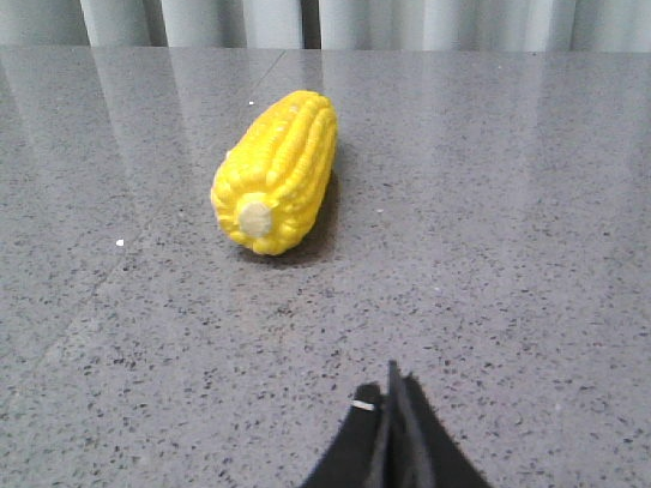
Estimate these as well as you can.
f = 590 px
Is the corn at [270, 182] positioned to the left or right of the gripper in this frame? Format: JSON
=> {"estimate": "left"}
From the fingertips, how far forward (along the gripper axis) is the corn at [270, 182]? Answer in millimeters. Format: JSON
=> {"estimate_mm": 150}
